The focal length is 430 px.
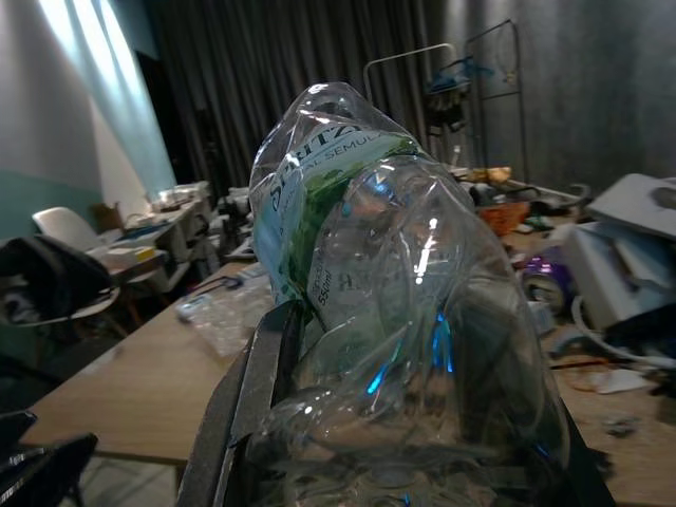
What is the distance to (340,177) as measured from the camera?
0.101 meters

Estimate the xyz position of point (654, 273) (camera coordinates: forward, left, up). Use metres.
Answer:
(0.378, -0.278, -0.020)

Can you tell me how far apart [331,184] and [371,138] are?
0.016 meters

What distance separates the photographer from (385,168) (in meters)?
0.097

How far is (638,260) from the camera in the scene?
389 millimetres

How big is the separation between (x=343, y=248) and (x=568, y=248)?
423mm

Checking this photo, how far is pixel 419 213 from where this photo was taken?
0.082m

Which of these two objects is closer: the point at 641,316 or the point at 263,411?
the point at 263,411

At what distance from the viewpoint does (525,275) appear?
48.2 cm

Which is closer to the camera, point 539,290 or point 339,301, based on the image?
point 339,301

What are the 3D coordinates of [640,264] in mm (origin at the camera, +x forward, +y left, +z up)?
(386, -272, -12)

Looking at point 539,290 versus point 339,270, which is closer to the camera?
point 339,270

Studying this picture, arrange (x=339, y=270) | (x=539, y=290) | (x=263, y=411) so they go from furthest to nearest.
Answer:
(x=539, y=290) → (x=339, y=270) → (x=263, y=411)

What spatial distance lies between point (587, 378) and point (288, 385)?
0.378 m

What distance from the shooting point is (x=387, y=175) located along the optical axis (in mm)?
94

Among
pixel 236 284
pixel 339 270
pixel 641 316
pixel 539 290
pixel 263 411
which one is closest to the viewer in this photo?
pixel 263 411

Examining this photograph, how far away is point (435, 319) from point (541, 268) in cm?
44.8

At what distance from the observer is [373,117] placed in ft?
0.429

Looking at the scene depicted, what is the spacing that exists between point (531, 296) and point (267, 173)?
43.4cm

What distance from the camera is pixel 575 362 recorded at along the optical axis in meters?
0.392

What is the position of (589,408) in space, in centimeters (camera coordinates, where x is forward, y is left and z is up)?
(33.8, -19.8, -12.4)

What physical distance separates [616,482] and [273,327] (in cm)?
29.5

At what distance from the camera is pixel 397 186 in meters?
0.090
